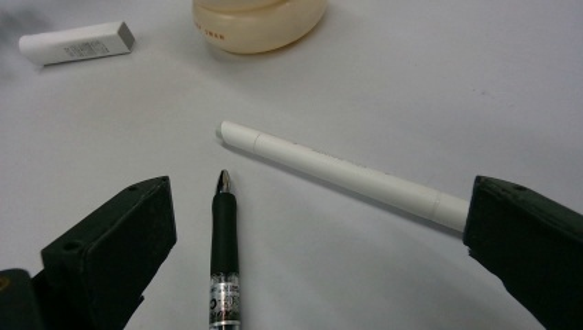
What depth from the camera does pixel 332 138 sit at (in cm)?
16.3

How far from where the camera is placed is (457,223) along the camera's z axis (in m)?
0.120

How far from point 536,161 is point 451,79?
0.064 meters

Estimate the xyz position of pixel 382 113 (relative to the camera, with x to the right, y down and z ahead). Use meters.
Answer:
(0.051, -0.029, 0.167)

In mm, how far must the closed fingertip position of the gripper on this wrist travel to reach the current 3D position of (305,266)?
40

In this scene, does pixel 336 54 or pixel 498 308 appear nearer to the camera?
pixel 498 308

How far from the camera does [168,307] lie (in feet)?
0.416

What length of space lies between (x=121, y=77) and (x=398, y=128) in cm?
20.8

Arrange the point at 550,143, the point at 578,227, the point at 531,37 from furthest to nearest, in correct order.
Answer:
the point at 531,37 → the point at 550,143 → the point at 578,227

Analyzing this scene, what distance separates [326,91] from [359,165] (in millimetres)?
64

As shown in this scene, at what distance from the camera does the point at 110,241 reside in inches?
2.42

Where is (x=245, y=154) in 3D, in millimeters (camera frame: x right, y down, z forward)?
(-25, -6, 167)

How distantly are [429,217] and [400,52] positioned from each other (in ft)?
0.382

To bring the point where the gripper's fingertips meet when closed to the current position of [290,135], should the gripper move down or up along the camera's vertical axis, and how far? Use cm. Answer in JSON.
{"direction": "up", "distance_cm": 2.3}

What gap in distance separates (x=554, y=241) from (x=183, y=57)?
24.1 centimetres

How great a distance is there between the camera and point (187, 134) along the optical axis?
18.4 cm

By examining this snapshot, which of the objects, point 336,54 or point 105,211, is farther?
point 336,54

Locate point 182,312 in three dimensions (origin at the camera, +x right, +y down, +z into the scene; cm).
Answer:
(-4.6, 6.2, 12.5)

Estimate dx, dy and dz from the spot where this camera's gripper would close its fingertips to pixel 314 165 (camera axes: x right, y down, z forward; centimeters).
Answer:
(0.2, -0.6, 3.3)

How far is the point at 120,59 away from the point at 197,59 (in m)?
0.074

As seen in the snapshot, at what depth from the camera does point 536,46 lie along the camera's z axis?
175 millimetres

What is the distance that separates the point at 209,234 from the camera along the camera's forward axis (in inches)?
5.64

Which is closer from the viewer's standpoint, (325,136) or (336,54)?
(325,136)

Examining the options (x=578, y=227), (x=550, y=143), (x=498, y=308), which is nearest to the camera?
(x=578, y=227)

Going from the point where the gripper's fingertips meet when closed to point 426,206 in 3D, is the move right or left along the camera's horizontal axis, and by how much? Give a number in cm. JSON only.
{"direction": "right", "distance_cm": 4.7}

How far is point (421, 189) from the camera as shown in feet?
0.414

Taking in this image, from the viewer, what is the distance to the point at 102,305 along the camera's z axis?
0.059 metres
